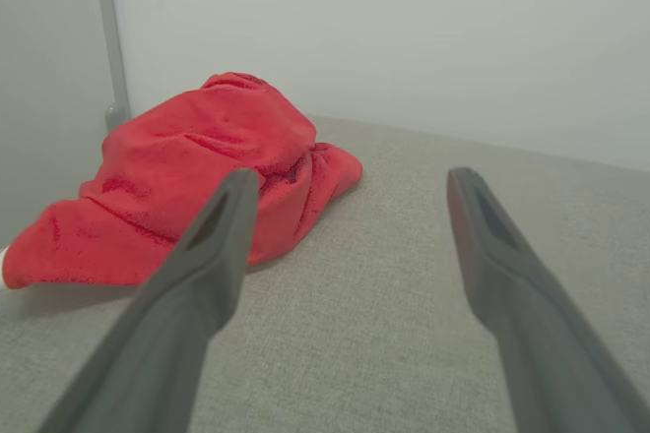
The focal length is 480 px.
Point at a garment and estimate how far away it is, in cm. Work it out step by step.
Pixel: (185, 194)
Opposite edges: (12, 288), (315, 130)
Apparent size = √((315 - 12)² + (288 - 130)²) = 342 px
Actual size ≈ 21.2 cm
Distance = focal length · actual size / apparent size = 480 · 21.2 / 342 = 29.8 cm
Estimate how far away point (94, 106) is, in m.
0.822
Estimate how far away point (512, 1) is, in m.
0.626
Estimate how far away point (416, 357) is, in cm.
26.0
